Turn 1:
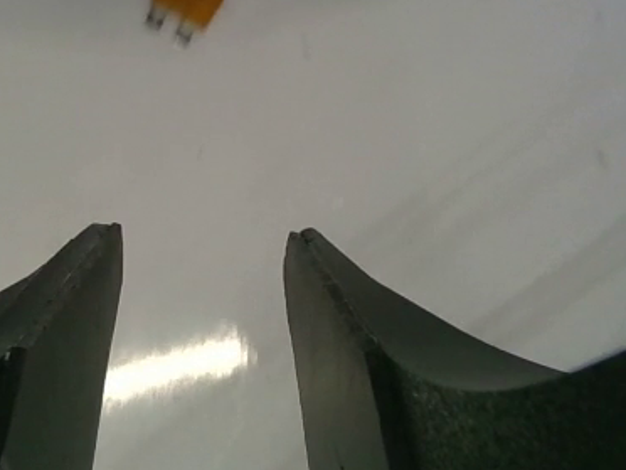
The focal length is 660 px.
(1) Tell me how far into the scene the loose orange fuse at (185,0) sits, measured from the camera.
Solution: around 189 millimeters
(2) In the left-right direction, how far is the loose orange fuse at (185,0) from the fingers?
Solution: left by 3 millimeters
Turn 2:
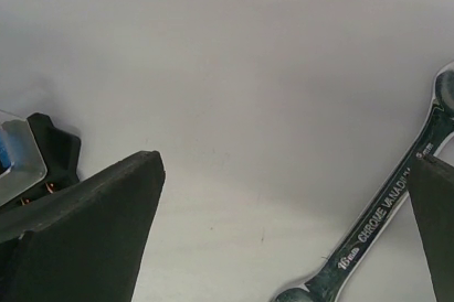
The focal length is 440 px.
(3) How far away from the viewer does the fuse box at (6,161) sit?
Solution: around 208 millimeters
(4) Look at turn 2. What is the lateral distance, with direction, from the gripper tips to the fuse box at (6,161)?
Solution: left by 134 millimeters
